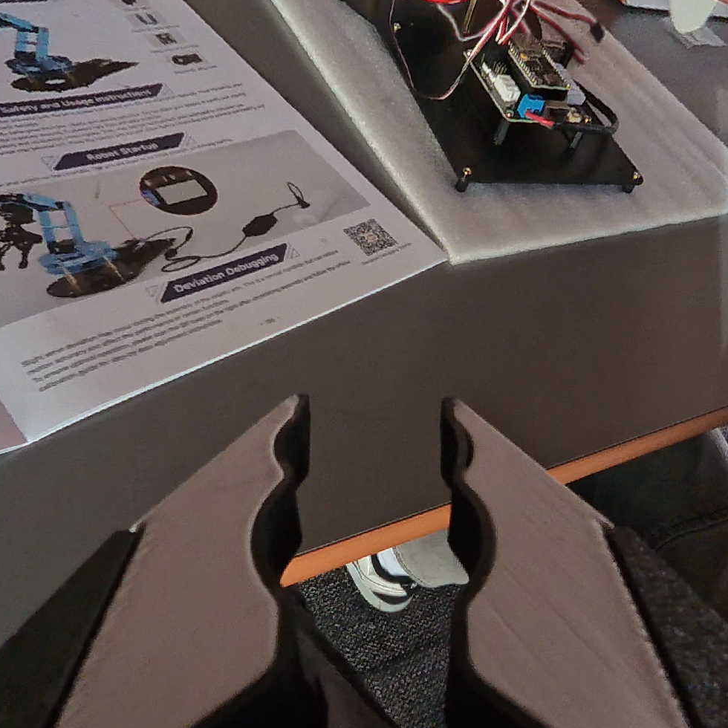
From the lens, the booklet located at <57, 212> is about 27.8 centimetres away.
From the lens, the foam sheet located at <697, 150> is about 45.0 centimetres away.
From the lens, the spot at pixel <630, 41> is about 55.0 centimetres away.
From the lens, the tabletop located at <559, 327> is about 30.5 centimetres away.
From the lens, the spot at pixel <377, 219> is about 32.7 centimetres away.
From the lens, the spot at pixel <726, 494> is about 42.3 centimetres away.
